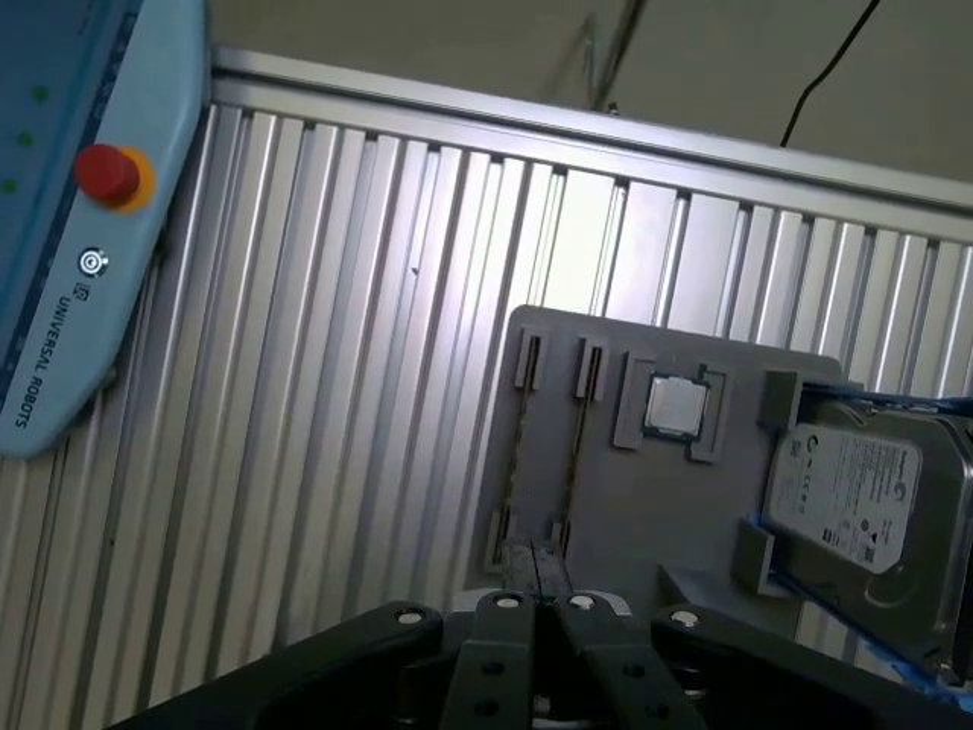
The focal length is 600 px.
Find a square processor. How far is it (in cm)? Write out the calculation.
Pixel: (675, 408)
Edges: (670, 435), (681, 377)
Apparent span = √((681 - 670)² + (435 - 377)²) = 59 px
Physical span ≈ 3.5 cm
Depth = focal length × physical span / apparent span = 600 × 3.5 / 59 = 35.6 cm
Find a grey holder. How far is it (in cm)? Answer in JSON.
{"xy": [608, 502], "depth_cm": 36.8}
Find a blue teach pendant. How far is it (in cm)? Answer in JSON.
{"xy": [78, 227], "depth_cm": 33.5}
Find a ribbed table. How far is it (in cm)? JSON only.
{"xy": [333, 380], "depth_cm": 37.5}
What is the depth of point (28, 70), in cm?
34.0
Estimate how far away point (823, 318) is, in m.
0.372
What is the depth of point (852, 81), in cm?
109.6
